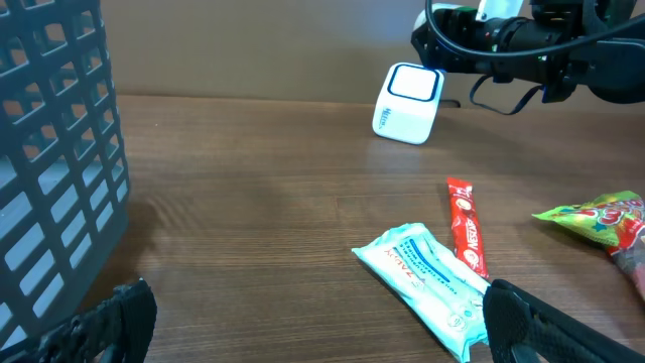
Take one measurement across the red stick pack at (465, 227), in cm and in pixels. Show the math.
Real span ≈ 3.1 cm
Opposite edges: (451, 230), (479, 225)
Span in pixels = √((479 - 451)² + (230 - 225)²) = 28 px
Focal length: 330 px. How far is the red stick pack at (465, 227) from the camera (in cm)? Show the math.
Depth = focal length × real span / span in pixels = 330 × 3.1 / 28 = 36.5 cm
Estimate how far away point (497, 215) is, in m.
0.39
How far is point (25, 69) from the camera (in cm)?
16.6
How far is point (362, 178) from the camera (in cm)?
42.7
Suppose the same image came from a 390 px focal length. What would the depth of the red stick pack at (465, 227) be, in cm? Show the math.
Depth = focal length × real span / span in pixels = 390 × 3.1 / 28 = 43.2 cm
